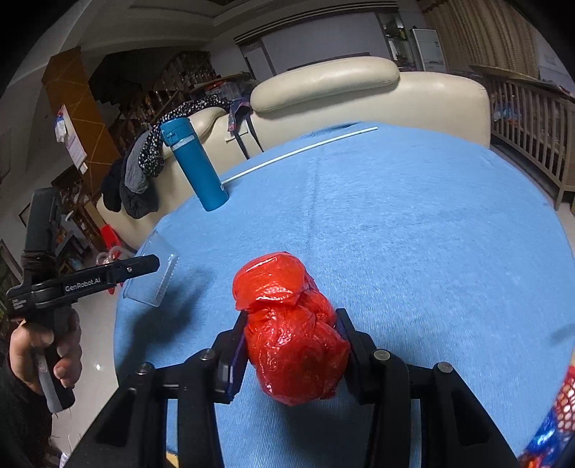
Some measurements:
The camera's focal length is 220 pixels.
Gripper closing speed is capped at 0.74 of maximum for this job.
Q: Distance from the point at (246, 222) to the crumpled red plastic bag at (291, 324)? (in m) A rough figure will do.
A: 0.31 m
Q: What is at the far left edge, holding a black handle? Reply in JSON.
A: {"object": "a person's hand"}
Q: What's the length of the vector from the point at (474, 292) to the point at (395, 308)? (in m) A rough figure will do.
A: 0.08 m
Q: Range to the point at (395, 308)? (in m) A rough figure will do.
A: 0.18 m
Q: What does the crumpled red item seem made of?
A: Thin plastic
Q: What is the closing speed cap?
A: The gripper closing speed is capped at 0.74 of maximum.
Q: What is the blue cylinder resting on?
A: The blue cylinder is resting on the blue sheet covering the bed.
